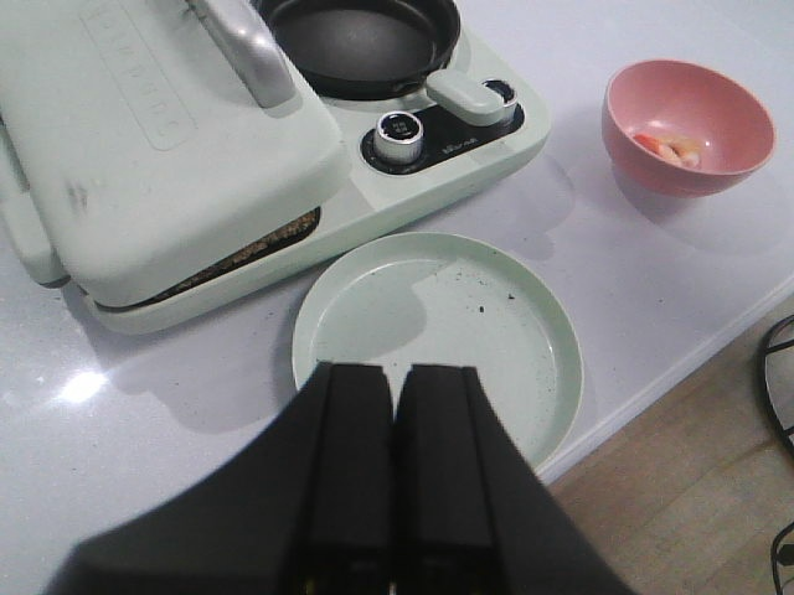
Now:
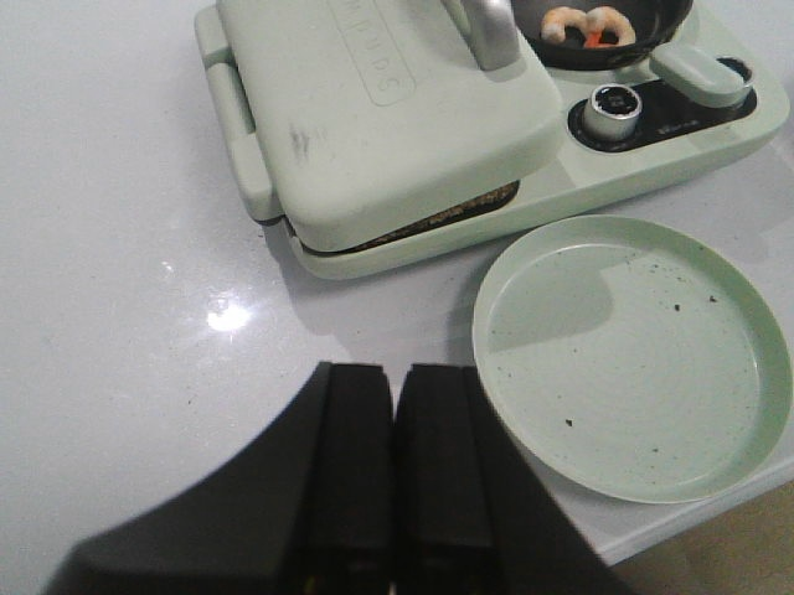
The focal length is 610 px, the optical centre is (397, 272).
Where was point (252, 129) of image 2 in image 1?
[25, 187]
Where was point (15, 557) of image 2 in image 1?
out of view
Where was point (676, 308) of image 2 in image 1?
[481, 309]
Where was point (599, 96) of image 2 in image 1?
[385, 123]
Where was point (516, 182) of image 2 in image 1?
[316, 211]
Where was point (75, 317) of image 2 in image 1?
out of view
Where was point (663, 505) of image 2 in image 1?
hidden
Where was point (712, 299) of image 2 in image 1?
[510, 297]
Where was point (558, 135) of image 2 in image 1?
[345, 164]
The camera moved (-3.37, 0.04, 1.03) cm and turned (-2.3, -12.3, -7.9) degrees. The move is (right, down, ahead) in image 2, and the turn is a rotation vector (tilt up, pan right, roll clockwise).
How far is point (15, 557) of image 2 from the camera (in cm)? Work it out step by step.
Same point in image 1: out of view, so can't triangulate
Estimated depth ≈ 32.6 cm
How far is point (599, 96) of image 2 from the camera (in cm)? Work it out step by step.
Same point in image 1: (385, 123)
Lens distortion: small
Corrected for the turn = (385, 123) rotated by (2.3, 12.3, 7.9) degrees = (541, 102)
Disparity in x = 541 - 599 = -58 px
Pixels from centre = 541 - 397 = 144 px
Depth = (focal length * move right - pixels from centre * move ahead) / disparity = (610 * (-3.37) - 144 * 1.03) / (-58) = (-2055.7 - 148.32) / (-58) = -2204.02 / (-58) = 38.0 cm
